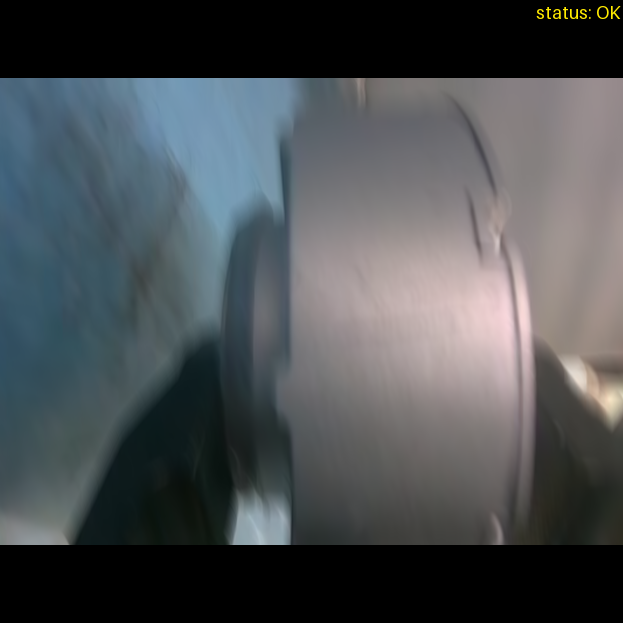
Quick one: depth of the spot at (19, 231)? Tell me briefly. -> 85 mm, roughly.
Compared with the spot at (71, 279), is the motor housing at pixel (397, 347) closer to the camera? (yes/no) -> yes
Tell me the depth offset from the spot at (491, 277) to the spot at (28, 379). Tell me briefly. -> About 22 mm.
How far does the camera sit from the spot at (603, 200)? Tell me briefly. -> Around 530 mm.
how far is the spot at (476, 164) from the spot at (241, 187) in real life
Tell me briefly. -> It comes to 140 mm.
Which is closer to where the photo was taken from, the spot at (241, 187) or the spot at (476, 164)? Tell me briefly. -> The spot at (476, 164), it seems.
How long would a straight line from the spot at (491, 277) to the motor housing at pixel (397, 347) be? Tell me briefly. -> About 16 mm apart.
